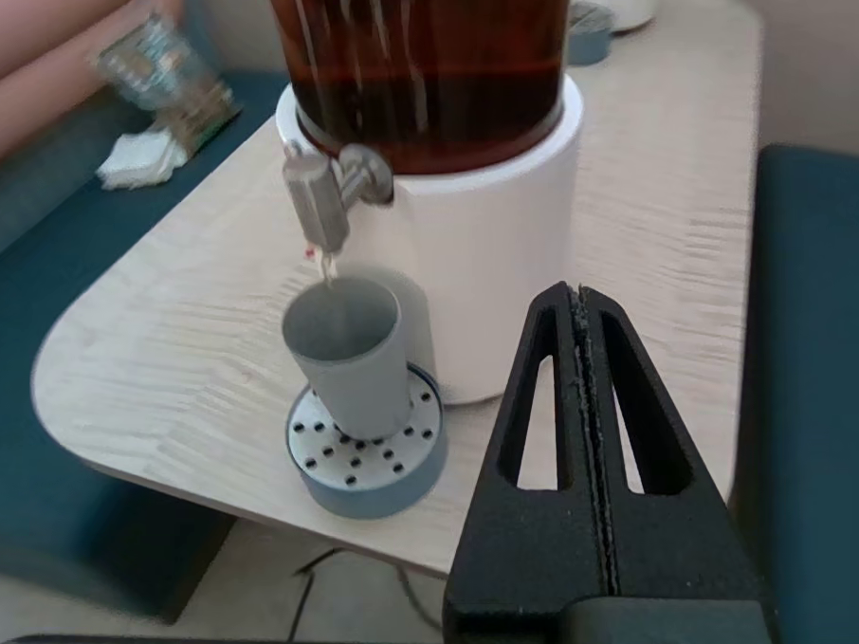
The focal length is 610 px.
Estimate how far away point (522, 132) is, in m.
0.37
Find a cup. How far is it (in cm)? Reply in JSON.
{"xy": [344, 339], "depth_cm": 42.9}
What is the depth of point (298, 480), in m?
0.49
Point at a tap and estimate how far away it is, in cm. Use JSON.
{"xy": [327, 194], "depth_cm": 32.5}
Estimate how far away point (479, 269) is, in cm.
41.3
